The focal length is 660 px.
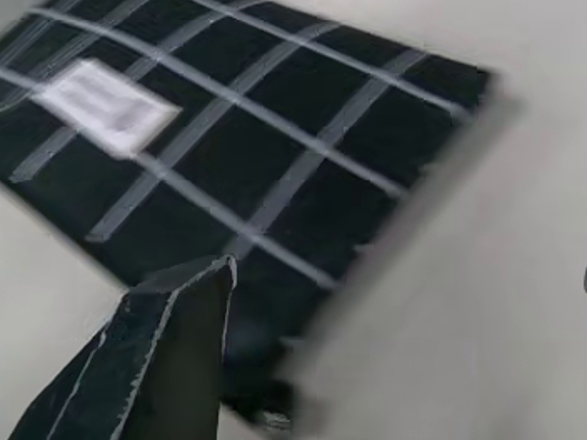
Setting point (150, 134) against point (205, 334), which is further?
point (150, 134)

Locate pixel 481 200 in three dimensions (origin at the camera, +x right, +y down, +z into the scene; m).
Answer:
(0.058, -0.006, 0.201)

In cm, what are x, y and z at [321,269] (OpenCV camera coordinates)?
(0.9, 1.4, 19.5)

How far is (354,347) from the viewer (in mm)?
187

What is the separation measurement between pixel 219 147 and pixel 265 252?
0.154 ft

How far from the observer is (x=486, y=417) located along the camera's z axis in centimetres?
15.6

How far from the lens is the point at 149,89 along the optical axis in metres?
0.257

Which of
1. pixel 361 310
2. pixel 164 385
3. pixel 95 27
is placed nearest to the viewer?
pixel 164 385

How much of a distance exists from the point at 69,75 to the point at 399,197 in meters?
0.151

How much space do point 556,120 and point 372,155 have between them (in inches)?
2.43

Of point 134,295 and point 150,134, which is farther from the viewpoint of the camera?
point 150,134

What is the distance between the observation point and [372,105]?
22.5 centimetres

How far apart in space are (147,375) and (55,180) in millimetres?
191

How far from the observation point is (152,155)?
0.236 meters

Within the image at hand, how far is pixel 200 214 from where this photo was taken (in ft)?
0.707

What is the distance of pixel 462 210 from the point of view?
20.1 centimetres

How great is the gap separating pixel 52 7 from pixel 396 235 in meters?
0.206

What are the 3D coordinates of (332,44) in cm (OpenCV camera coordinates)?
(1.5, -6.6, 24.8)

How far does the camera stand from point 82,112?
26.0 centimetres

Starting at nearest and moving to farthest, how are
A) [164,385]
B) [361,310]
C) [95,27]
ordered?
[164,385] < [361,310] < [95,27]

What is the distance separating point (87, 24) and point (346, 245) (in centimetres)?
17.0

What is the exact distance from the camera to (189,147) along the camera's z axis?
23.3 centimetres

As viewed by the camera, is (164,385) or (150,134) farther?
(150,134)
